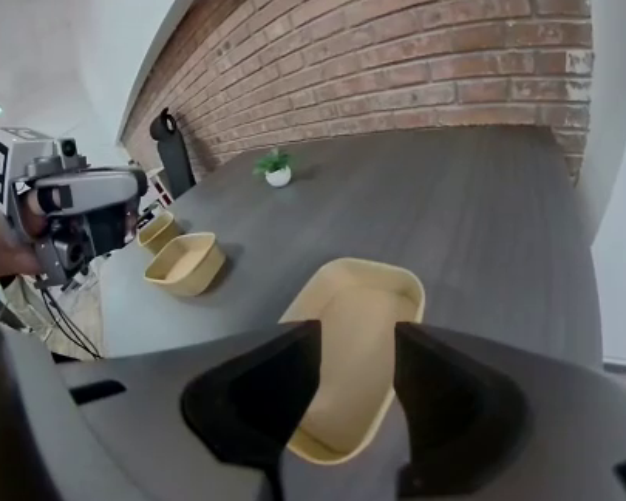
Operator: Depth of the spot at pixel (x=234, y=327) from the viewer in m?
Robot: approx. 0.310 m
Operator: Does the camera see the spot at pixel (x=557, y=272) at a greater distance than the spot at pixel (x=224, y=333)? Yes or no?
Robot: no
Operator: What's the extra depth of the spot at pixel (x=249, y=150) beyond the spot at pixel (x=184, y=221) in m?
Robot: approx. 0.349 m
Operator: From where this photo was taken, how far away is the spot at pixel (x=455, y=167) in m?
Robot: approx. 0.342 m
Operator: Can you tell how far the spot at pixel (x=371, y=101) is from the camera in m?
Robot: approx. 0.535 m
